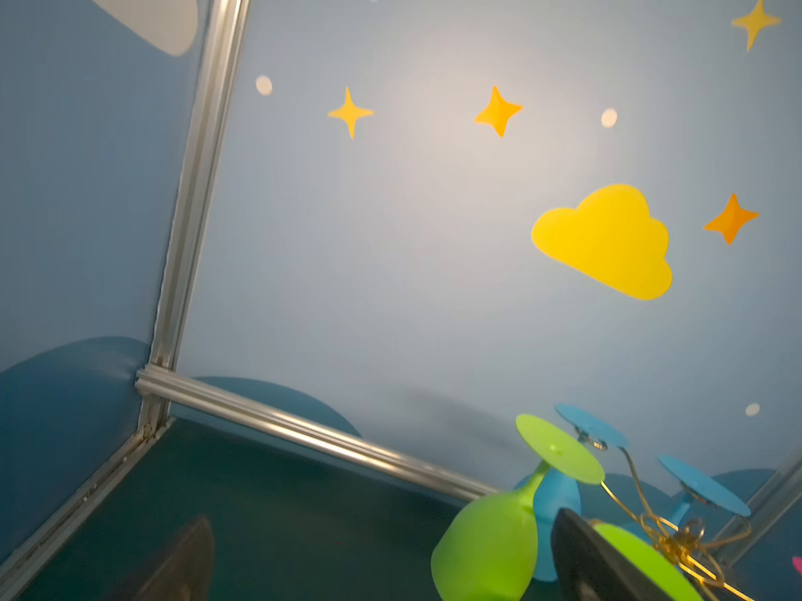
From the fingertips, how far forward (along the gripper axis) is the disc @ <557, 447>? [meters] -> About 0.143 m
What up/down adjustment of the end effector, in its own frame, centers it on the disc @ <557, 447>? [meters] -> Down: 0.111 m
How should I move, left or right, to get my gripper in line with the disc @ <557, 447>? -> Right
